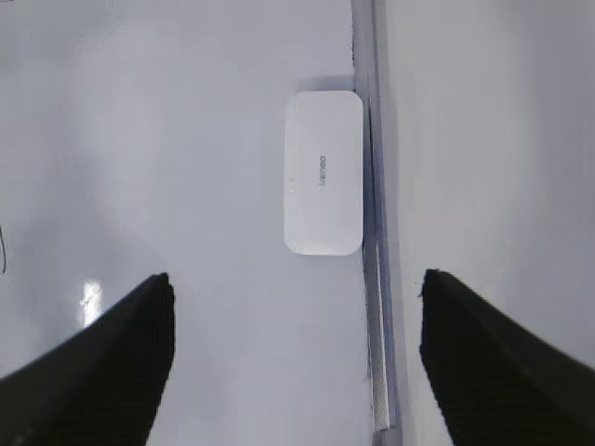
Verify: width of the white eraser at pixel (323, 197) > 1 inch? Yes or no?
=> Yes.
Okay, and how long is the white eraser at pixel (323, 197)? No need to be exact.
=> 5 inches.
